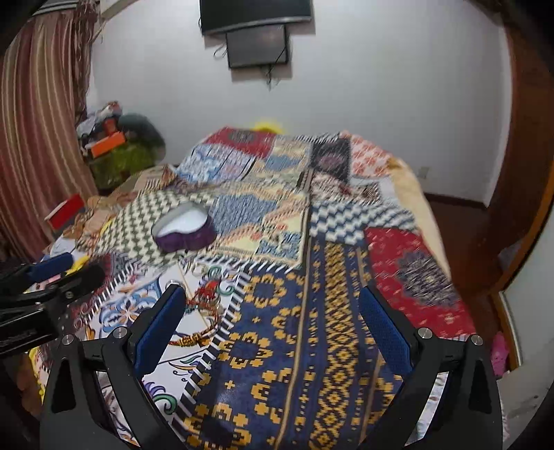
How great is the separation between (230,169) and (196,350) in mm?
559

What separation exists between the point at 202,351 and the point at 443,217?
1.86m

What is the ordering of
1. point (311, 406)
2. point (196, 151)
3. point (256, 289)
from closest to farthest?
point (311, 406), point (256, 289), point (196, 151)

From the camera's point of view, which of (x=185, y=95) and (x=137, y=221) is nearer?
(x=137, y=221)

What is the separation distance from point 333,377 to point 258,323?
8.0cm

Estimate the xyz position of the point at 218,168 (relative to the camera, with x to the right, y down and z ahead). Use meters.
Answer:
(-0.153, -0.182, 0.617)

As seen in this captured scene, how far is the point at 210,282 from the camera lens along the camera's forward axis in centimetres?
22.1

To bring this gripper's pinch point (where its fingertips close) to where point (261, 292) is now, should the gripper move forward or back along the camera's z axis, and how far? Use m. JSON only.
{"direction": "forward", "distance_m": 0.078}

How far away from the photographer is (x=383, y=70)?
3.136 feet

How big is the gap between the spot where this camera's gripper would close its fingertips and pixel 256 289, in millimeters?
86

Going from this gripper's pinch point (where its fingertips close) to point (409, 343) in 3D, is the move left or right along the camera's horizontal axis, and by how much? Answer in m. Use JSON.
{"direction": "right", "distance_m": 0.053}

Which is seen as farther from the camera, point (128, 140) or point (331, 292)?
point (128, 140)

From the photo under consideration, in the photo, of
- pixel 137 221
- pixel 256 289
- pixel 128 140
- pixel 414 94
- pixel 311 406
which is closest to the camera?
pixel 311 406

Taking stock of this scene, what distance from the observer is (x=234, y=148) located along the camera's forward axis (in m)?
0.69

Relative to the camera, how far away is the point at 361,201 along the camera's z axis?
1.367 ft

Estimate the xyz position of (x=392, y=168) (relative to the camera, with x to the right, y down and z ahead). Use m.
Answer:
(0.393, -0.196, 0.586)

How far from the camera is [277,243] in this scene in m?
0.27

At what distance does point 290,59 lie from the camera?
105.7 cm

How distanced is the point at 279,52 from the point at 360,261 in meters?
1.34

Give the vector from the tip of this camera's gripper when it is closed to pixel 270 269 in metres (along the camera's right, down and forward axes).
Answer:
(0.001, 0.008, 0.104)

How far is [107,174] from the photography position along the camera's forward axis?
1306 millimetres

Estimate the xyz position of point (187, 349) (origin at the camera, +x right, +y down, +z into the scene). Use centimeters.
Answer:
(-6.6, 9.7, 14.5)

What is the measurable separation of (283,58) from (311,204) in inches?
47.85

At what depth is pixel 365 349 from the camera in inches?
5.58

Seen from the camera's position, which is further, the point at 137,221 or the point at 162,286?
the point at 137,221

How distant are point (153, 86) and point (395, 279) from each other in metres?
1.94

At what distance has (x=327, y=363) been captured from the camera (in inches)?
5.18
